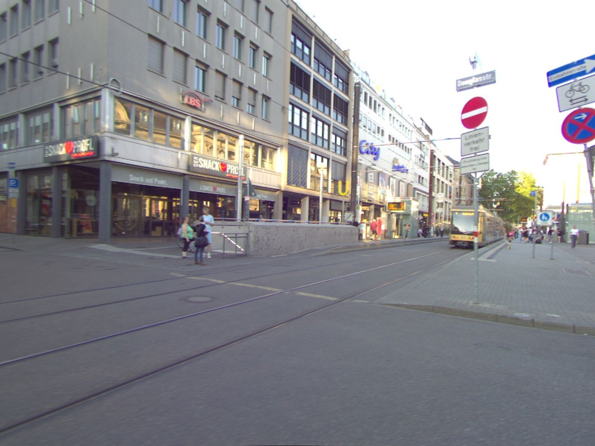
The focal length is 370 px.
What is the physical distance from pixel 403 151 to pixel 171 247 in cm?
5301

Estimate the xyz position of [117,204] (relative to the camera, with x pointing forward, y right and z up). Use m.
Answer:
(27.75, -13.77, 1.34)

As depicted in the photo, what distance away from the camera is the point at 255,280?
354 inches

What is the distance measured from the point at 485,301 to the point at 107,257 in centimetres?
1198

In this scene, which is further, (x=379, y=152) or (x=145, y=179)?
(x=379, y=152)

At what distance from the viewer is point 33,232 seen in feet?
69.8

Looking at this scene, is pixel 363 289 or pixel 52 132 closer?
pixel 363 289

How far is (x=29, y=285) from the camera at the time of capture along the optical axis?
7508 mm

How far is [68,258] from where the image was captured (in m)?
12.4

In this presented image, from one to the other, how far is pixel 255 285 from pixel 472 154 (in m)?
5.18

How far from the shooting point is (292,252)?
672 inches

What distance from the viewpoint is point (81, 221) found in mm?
22475

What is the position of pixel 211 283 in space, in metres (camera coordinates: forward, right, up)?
(8.53, -2.03, -1.36)

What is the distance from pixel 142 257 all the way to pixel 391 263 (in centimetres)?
918

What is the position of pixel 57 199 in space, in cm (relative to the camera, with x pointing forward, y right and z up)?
(2006, -1332, 127)

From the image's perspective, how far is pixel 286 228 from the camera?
707 inches

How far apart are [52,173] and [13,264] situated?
1162 centimetres

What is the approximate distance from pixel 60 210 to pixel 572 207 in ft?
167

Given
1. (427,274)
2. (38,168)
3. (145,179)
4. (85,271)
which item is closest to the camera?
(85,271)

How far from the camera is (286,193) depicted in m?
36.5

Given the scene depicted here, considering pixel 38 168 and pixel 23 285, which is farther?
pixel 38 168

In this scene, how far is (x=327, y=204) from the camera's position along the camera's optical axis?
1502 inches

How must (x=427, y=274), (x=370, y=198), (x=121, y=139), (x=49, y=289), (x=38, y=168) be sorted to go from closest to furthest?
(x=49, y=289) → (x=427, y=274) → (x=121, y=139) → (x=38, y=168) → (x=370, y=198)
